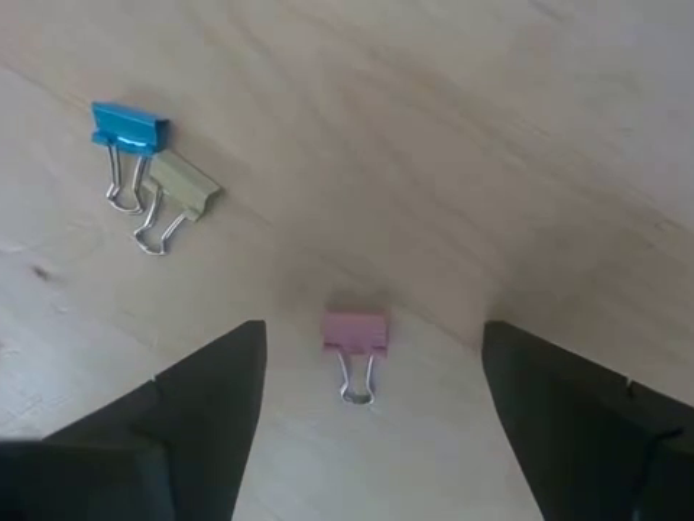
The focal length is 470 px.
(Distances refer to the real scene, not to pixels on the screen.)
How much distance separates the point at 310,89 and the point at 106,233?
5.9 cm

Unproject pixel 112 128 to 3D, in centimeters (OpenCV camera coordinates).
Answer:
(-5.1, -2.9, 10.1)

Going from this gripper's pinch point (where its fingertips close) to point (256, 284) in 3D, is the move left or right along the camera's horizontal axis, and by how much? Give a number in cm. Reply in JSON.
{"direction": "left", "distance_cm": 3.0}

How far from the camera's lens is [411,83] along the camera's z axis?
92mm

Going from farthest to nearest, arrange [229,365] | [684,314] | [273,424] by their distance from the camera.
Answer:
[273,424] → [684,314] → [229,365]

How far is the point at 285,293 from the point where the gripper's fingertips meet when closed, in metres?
0.026

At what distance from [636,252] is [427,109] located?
0.052 metres

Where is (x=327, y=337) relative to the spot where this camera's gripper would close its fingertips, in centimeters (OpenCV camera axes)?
(-1.4, 0.0, 0.2)

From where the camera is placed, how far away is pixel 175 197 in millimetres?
103

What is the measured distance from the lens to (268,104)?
97 mm

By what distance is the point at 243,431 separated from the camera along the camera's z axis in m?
0.082

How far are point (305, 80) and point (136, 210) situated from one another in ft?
0.162

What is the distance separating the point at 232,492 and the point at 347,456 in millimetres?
47

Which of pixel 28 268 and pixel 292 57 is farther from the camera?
pixel 28 268

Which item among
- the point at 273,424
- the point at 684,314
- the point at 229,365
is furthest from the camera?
the point at 273,424

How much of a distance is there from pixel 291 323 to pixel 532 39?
3.05 inches

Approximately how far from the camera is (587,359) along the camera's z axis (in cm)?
7.8

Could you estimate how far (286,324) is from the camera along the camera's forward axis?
0.367 ft

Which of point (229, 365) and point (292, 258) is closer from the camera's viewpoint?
point (229, 365)

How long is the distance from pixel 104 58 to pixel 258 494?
114mm

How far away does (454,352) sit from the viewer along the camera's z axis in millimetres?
108

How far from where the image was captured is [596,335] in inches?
4.01

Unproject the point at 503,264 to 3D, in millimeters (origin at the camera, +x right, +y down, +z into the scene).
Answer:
(33, 1, 100)

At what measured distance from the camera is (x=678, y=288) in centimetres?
9.6

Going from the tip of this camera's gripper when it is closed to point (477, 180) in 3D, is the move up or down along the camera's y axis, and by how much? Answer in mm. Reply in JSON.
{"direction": "up", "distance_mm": 35}

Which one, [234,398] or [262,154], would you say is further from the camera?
[262,154]

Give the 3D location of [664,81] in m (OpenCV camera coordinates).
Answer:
(0.058, -0.033, 0.086)
